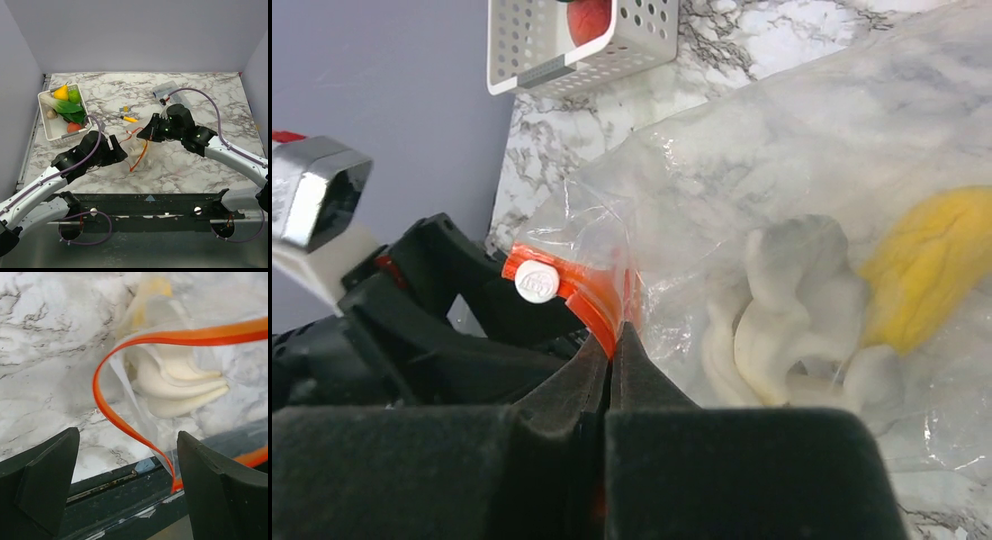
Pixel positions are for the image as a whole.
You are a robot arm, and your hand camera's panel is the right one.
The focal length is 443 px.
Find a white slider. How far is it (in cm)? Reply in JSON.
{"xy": [537, 282], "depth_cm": 15.2}
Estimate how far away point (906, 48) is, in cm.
26.2
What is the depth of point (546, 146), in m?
0.546
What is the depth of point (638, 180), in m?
0.409
